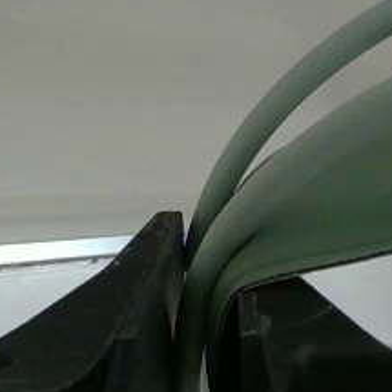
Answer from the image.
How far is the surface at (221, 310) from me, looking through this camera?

113 mm

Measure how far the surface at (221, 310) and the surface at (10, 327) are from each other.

582 mm

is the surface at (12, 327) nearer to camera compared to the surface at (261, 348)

nope

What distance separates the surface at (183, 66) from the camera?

555 mm

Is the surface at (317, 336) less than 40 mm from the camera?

nope

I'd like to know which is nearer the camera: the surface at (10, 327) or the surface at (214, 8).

the surface at (214, 8)

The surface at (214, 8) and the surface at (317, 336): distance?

442 mm

